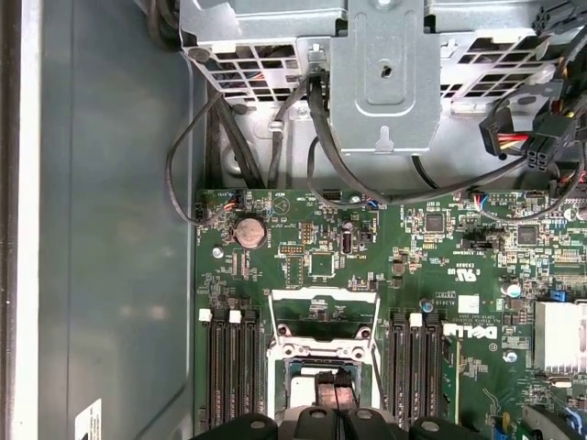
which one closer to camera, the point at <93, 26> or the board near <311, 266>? The point at <93, 26> is closest.
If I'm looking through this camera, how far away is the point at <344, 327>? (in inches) The point at <344, 327> sits about 9.6 inches away.
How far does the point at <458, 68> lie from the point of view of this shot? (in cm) The point at <458, 68> sits about 19.6 centimeters away.
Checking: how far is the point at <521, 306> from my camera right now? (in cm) Around 22.8 centimeters.
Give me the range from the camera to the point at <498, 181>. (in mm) 243 millimeters or so.
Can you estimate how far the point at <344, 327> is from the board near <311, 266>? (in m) Around 0.047 meters, point to point.
